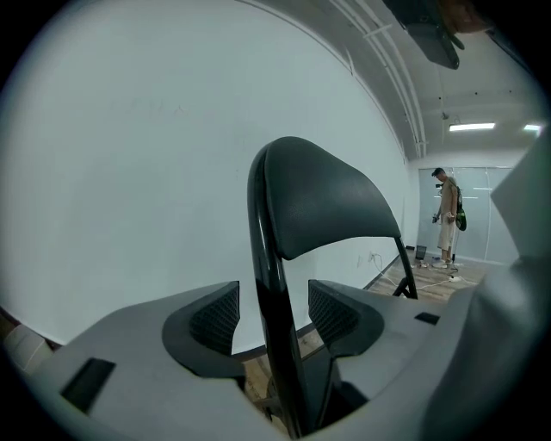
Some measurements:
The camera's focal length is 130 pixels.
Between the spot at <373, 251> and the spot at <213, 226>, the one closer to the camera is the spot at <213, 226>.
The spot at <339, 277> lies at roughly 63.1 centimetres from the camera.
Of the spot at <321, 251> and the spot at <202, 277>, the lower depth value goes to the spot at <202, 277>.
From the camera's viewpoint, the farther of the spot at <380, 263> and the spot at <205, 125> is the spot at <380, 263>.
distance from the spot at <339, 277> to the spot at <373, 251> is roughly 51.6 centimetres
